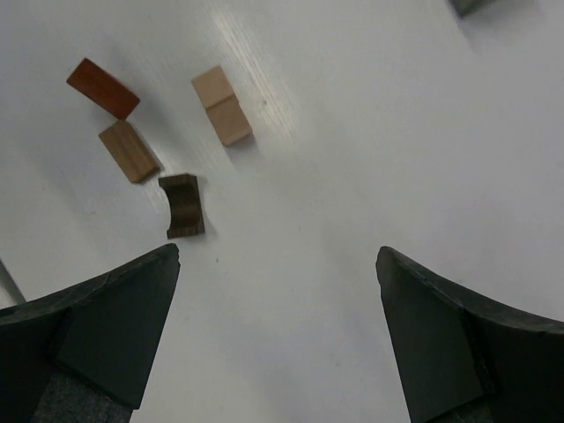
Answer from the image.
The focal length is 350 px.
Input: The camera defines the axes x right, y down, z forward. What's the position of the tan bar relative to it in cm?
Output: (-15.7, -5.8, 33.8)
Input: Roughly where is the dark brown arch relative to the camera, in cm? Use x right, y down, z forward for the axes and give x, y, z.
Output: (-10.3, -0.4, 33.6)
